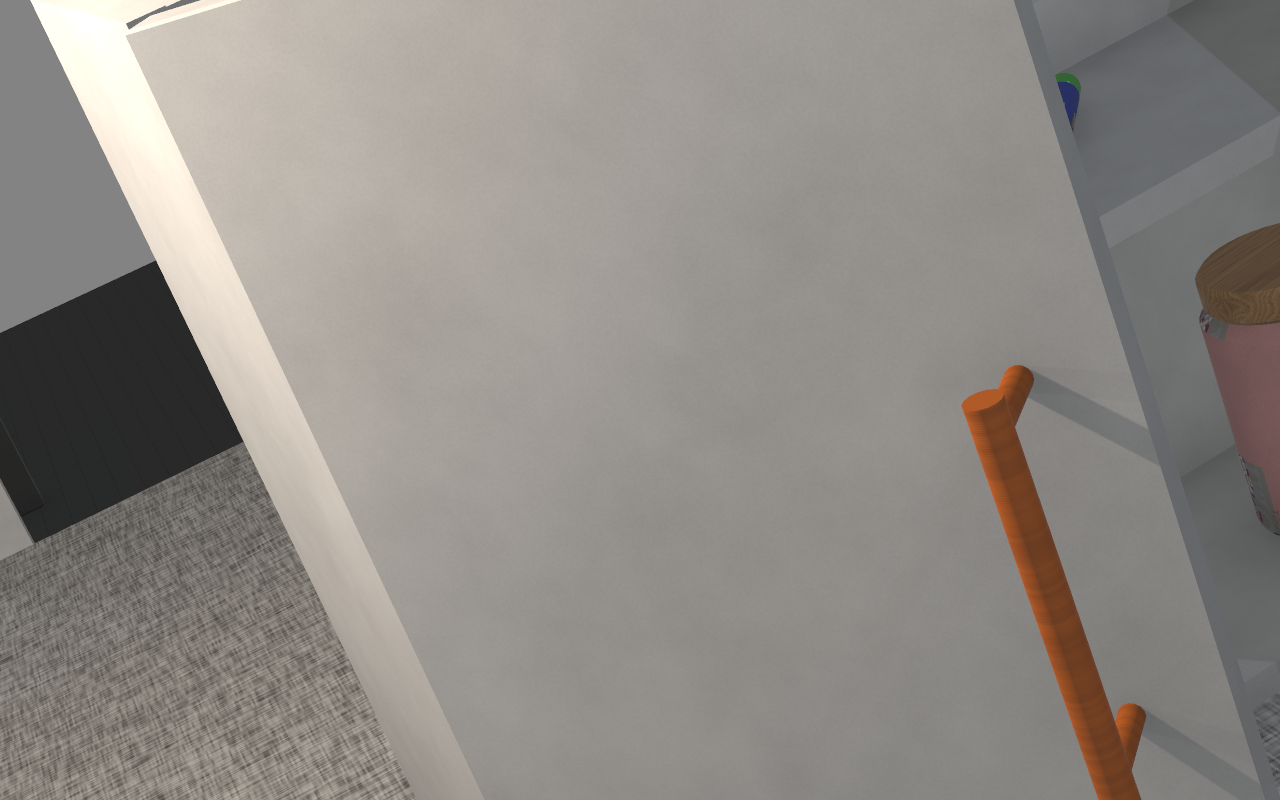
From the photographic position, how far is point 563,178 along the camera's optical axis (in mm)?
613

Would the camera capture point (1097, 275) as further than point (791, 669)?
No

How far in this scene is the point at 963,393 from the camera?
1.978 feet

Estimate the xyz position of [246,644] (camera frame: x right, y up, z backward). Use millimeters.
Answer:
(-223, -139, -1288)

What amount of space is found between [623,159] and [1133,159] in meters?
0.307

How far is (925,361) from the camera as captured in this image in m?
0.602

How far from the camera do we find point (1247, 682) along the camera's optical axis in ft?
2.888

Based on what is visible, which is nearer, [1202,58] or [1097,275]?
[1097,275]

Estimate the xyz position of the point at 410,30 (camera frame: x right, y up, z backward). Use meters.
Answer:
(-0.061, 0.099, -0.608)

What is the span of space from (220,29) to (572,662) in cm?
21.7

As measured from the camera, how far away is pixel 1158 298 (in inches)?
40.01

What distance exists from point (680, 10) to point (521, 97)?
2.12 inches

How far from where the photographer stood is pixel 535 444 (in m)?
0.661

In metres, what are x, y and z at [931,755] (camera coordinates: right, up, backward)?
(0.085, -0.104, -0.665)

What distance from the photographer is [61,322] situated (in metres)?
5.230

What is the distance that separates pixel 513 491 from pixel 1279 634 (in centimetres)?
37.6

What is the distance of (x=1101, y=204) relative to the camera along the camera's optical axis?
81.7 centimetres

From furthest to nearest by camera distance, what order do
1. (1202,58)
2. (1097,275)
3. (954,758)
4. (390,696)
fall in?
1. (1202,58)
2. (390,696)
3. (954,758)
4. (1097,275)

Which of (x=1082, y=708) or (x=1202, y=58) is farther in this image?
(x=1202, y=58)

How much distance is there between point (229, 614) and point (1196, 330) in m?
0.602

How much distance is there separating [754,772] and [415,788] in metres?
0.245

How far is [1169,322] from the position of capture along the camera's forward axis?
102.2cm

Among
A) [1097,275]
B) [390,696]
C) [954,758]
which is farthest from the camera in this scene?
[390,696]
